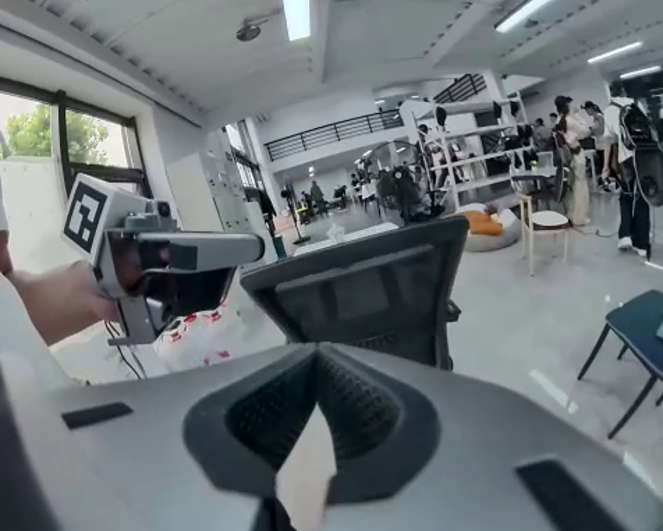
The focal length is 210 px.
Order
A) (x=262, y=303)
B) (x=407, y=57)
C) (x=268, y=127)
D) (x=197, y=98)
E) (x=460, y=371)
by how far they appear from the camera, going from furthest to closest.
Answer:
(x=268, y=127) → (x=407, y=57) → (x=197, y=98) → (x=460, y=371) → (x=262, y=303)

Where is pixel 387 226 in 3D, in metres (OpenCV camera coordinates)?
(0.388, -0.261, 1.391)

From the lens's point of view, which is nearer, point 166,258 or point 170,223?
point 166,258

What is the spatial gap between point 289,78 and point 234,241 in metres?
3.512

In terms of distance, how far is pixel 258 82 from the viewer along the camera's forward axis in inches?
85.87

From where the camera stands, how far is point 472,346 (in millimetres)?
1177

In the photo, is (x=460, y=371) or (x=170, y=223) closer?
(x=170, y=223)

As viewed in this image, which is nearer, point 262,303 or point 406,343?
point 262,303

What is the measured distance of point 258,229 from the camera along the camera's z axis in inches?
112.45

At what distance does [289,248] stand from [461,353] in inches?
135.47

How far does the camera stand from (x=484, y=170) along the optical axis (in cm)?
412.6

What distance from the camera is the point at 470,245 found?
88.26 inches

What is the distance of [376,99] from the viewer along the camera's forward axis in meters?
4.854

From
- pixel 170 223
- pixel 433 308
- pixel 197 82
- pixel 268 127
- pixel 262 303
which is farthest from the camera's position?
pixel 268 127

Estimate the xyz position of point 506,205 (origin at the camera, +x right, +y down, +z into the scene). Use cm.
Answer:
(294.1, -90.9, 285.6)

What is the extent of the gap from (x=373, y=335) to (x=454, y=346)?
0.986m

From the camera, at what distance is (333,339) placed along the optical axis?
590 mm

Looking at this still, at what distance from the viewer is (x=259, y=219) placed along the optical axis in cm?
294.8

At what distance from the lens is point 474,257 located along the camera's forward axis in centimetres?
213.5

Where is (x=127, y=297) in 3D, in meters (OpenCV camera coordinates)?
(-0.170, 0.033, 0.132)

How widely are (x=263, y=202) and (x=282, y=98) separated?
2.238 m

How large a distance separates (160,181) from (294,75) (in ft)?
7.847

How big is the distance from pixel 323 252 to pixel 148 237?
270 millimetres
